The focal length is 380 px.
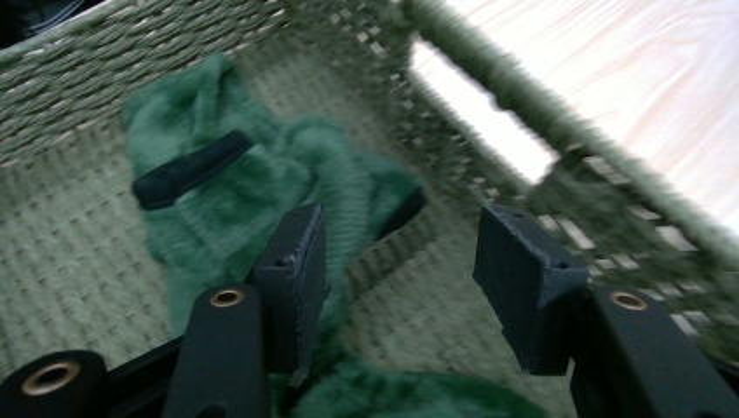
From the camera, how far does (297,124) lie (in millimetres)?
188

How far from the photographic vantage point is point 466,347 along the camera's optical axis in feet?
0.65

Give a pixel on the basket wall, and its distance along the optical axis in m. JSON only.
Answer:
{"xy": [558, 148], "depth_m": 0.124}

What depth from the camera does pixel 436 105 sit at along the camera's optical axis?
184mm

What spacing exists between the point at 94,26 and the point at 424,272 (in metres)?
0.24

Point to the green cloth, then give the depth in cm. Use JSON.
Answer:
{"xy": [262, 192], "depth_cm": 16.5}

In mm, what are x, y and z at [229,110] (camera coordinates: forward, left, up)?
(251, 93, 66)

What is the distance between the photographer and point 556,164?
0.13 m

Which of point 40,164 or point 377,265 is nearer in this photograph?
point 377,265

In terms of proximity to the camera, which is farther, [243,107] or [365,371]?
[243,107]

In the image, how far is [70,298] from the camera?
214 millimetres

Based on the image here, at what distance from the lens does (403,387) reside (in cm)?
17.0

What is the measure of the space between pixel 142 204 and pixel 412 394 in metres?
0.14

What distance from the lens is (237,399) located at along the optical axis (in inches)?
1.90

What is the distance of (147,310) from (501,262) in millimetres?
202

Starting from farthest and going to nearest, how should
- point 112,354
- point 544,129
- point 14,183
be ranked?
point 14,183 → point 112,354 → point 544,129

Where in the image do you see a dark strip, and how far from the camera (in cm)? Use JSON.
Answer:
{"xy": [192, 168], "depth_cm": 15.8}

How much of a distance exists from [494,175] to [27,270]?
0.886ft

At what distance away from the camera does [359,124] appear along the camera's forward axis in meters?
0.25

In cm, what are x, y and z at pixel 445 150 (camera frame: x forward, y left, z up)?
(20.2, -4.0, 3.1)
